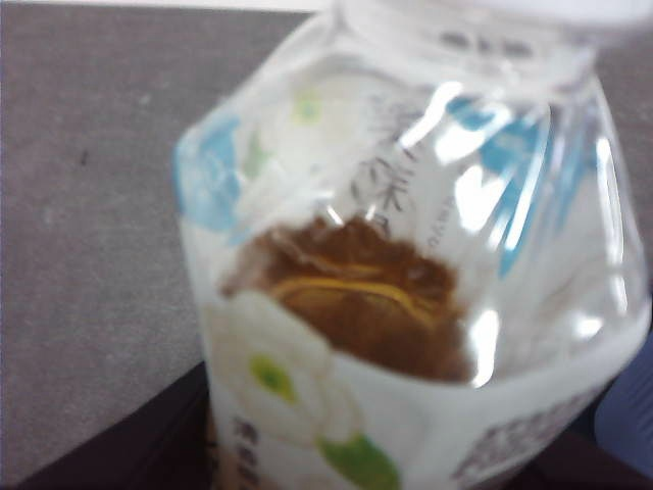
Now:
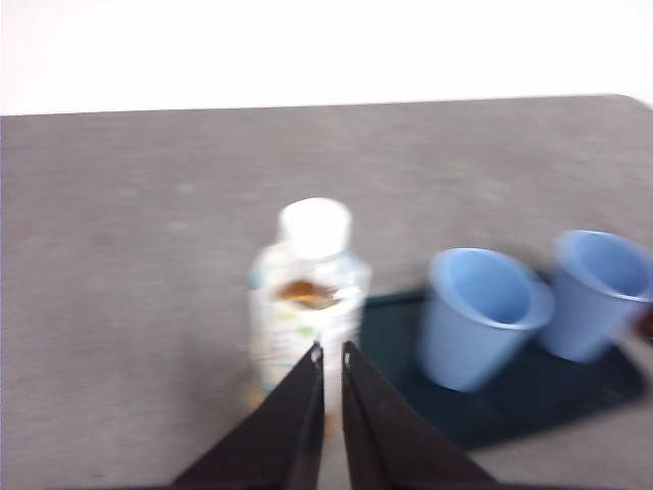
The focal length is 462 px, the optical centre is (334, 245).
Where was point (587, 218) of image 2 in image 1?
out of view
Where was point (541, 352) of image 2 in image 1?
out of view
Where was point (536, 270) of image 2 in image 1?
out of view
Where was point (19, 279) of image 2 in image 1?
out of view
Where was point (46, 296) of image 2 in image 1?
out of view
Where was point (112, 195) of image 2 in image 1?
[125, 112]
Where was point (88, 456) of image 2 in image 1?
out of view
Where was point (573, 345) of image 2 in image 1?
out of view
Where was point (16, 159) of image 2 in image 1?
[23, 62]
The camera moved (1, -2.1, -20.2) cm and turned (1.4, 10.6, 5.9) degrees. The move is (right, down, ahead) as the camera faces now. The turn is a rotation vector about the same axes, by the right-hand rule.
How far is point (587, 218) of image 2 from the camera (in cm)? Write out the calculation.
In image 1: out of view, so can't triangulate
Estimated depth ≈ 64.4 cm
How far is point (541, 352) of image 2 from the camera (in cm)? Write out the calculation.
In image 1: out of view, so can't triangulate
Estimated depth ≈ 46.1 cm
